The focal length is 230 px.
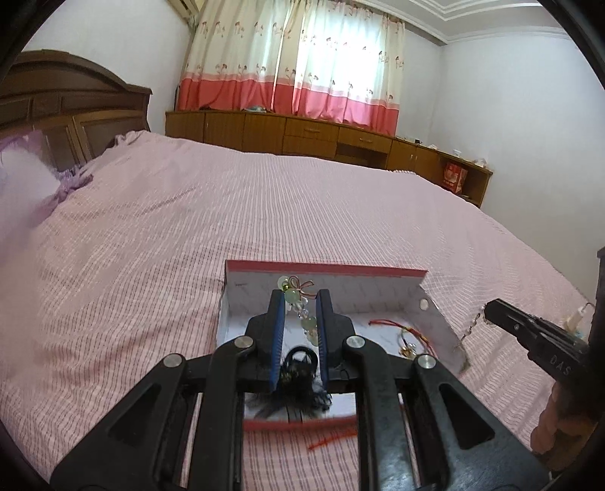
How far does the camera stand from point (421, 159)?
2090 millimetres

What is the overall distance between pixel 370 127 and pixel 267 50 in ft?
4.69

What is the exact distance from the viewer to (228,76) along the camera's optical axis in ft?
5.84

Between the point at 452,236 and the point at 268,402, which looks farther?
the point at 452,236

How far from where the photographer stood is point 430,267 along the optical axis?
1.425ft

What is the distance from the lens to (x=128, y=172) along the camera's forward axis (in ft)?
1.91

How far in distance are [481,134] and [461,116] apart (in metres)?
0.40

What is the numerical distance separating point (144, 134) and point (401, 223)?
1.22 meters

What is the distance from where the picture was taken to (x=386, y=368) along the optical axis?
63 mm

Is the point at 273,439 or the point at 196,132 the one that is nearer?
the point at 273,439

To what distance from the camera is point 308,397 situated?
0.549ft

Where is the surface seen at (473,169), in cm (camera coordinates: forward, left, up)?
(176.8, -176.2, 72.5)

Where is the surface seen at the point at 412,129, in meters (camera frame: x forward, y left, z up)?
(2.410, -1.414, 1.399)

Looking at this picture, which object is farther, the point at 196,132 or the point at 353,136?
the point at 353,136

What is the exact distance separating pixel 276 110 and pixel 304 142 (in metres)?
0.47

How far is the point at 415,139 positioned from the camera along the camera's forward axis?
247.7 centimetres

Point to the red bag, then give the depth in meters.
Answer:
[455,177], 1.834 meters

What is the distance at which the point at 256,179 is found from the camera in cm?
76.0
